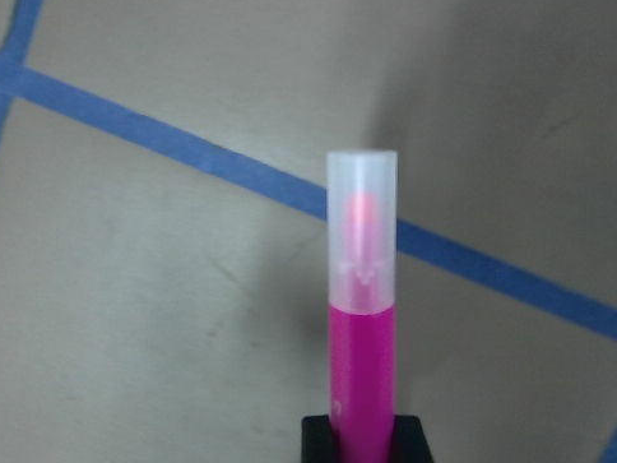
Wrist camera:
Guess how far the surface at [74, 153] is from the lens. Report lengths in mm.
about 190 mm
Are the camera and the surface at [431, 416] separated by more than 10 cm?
yep
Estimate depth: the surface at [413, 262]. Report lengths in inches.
about 8 in
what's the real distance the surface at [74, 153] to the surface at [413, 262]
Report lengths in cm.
about 11 cm
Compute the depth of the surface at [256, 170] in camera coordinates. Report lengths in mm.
about 188 mm
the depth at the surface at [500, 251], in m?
about 0.19 m
